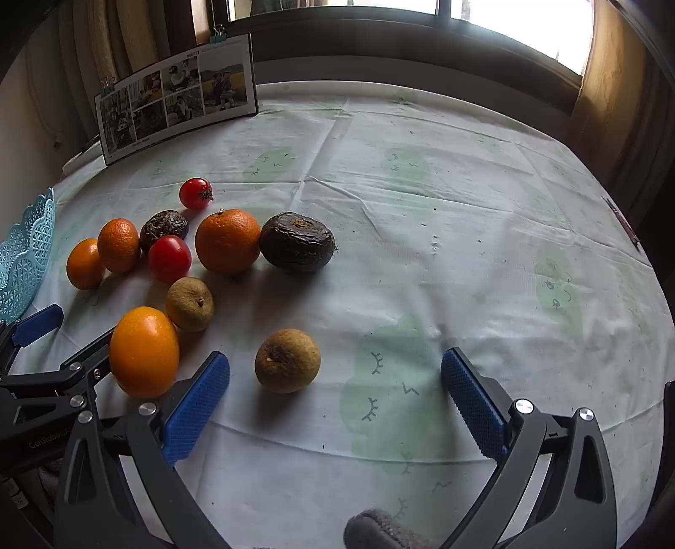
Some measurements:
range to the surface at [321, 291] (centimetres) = 13.6
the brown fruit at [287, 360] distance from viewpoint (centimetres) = 9.4
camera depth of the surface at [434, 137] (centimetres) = 25.6
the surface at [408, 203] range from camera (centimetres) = 17.8
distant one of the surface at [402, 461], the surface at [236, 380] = surface at [236, 380]
